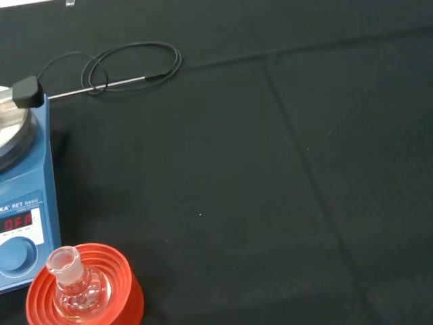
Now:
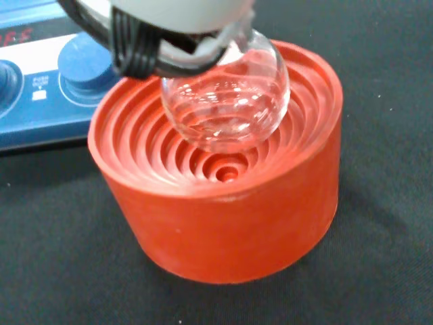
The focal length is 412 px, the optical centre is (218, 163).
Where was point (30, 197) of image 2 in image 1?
out of view
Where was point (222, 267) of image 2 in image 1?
out of view
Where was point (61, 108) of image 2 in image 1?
[1, 281]
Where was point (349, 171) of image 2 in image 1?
[149, 291]
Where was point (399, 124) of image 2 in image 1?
[173, 259]
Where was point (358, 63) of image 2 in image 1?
[158, 217]
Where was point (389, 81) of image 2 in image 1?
[171, 230]
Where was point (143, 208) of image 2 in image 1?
out of view
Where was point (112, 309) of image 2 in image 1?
out of view
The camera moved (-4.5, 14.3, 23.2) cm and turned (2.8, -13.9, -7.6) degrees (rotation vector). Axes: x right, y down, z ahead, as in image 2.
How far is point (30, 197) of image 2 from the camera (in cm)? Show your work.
Match in image 1: out of view, so can't triangulate
Depth ≈ 20.8 cm
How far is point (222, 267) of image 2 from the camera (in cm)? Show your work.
Match in image 1: out of view, so can't triangulate
Depth ≈ 14.7 cm
